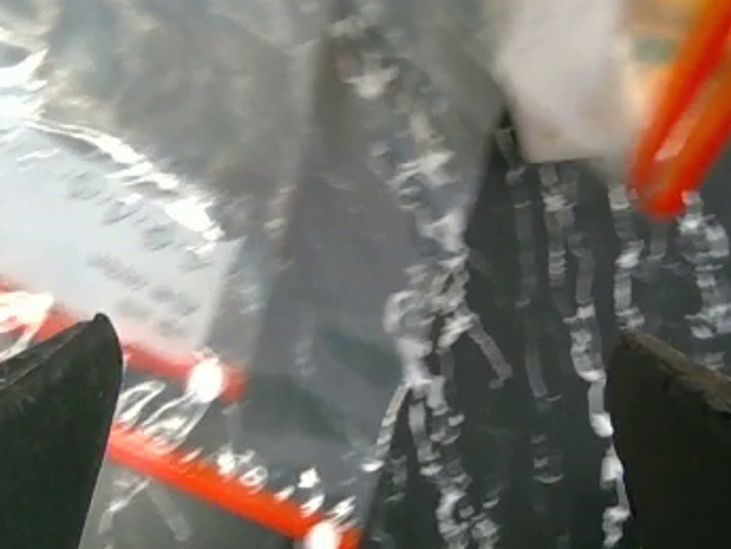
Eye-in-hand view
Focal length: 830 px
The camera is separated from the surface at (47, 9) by 288 mm.
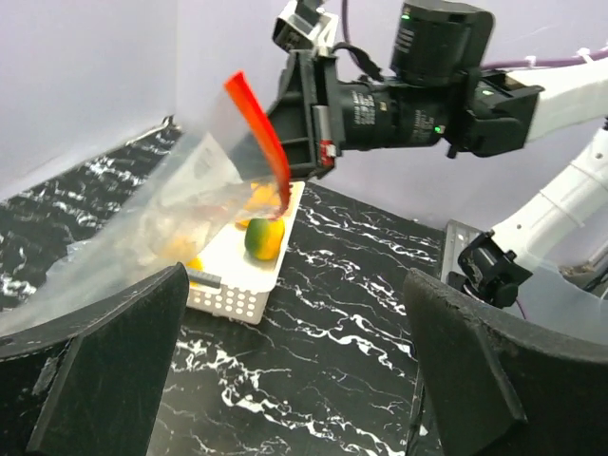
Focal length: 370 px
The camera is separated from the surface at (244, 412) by 415 mm.
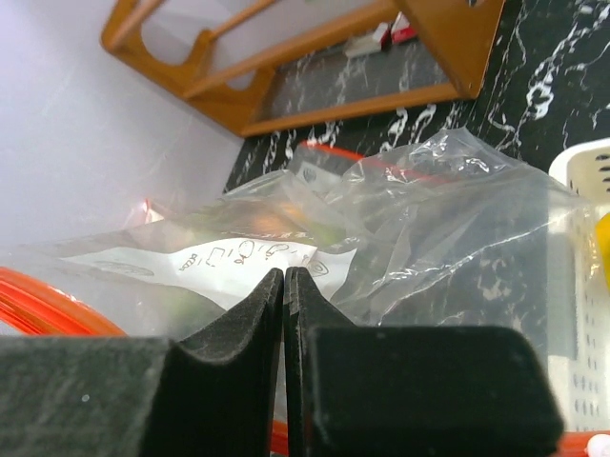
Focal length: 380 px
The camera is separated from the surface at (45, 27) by 576 mm.
